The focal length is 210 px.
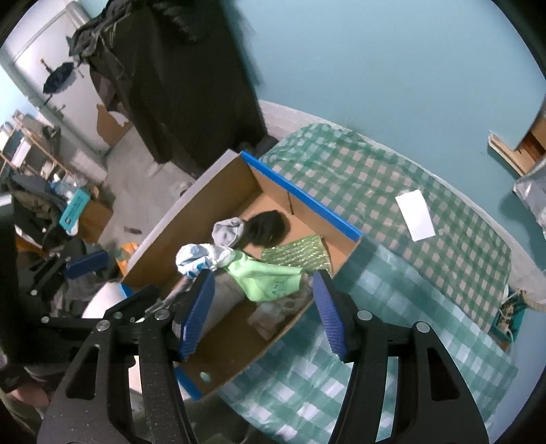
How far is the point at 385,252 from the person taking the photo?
31.3 cm

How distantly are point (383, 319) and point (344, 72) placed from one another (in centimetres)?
71.2

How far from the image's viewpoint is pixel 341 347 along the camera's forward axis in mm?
71

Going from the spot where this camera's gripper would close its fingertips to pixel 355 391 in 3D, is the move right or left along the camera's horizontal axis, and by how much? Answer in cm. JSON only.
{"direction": "right", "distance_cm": 2.7}

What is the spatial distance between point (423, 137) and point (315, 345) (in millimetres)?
714

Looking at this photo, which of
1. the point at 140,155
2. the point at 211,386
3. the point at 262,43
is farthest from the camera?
the point at 140,155

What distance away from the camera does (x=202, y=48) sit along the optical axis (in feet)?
1.84

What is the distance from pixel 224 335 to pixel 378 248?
0.30 metres

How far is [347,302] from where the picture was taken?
9.2 centimetres

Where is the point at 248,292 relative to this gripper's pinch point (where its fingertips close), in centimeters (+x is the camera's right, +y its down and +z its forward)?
(-2.5, 7.3, 17.8)

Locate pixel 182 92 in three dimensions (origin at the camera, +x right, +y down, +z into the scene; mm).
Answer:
(-306, -478, 636)

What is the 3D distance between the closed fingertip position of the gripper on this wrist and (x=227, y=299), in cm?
17.6

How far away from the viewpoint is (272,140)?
3.633 ft

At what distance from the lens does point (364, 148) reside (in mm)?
741

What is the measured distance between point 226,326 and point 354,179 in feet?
2.23

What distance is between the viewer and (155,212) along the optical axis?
1.37 metres

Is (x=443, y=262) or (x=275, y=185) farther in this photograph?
(x=443, y=262)

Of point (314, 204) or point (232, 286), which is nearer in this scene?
point (314, 204)

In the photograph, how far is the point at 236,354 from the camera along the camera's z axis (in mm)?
297

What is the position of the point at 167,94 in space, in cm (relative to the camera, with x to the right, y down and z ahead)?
(-34.6, -45.4, 59.6)

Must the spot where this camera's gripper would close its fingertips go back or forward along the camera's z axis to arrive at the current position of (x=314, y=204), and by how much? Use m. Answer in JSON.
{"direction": "forward", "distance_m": 0.134}

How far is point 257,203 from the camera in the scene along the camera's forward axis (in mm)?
401

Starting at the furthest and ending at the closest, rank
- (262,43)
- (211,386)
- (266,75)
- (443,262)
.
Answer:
(266,75), (262,43), (443,262), (211,386)

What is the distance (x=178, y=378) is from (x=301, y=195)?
11.71 inches

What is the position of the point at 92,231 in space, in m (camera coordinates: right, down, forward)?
(-1.473, 0.086, 1.369)

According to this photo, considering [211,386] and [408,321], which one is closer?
[211,386]

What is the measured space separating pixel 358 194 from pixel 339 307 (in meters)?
0.71
